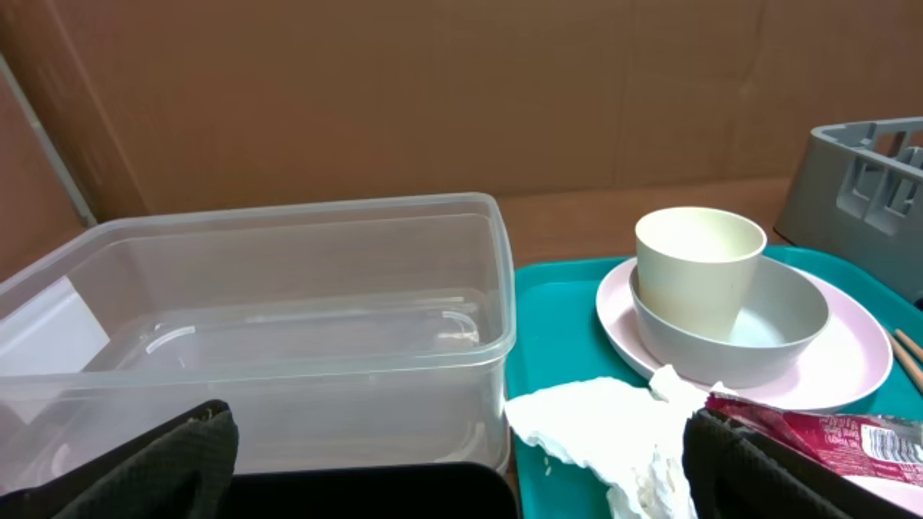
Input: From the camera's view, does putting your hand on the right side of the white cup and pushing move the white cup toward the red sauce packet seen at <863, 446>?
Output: No
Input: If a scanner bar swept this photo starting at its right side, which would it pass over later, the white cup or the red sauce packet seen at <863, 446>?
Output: The white cup
